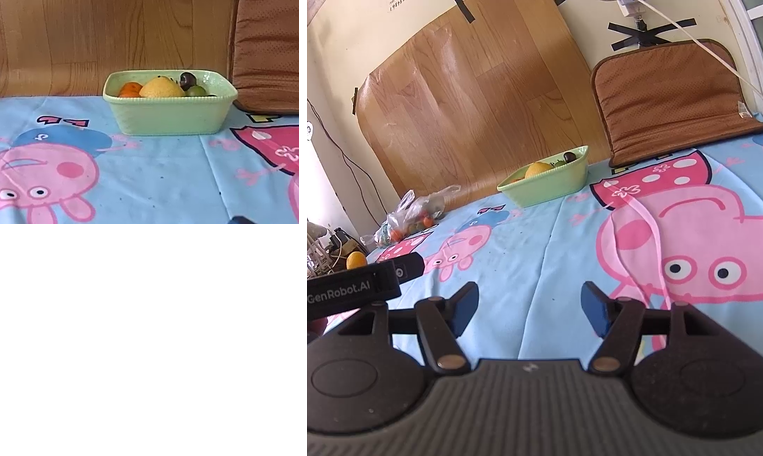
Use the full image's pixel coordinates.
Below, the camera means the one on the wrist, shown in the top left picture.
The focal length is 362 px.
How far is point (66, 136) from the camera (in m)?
0.46
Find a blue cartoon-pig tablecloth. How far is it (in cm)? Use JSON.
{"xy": [156, 191], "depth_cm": 33.6}
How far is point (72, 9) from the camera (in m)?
0.61
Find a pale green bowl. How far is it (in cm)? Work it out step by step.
Location: (170, 108)
Endpoints: (108, 103), (232, 101)
Size in the image = sqrt((232 - 108)^2 + (103 - 101)^2) = 124 px
Real size ≈ 14.9 cm
Distance = focal length * real size / size in the image = 362 * 14.9 / 124 = 43.5 cm
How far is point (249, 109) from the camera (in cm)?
51.9
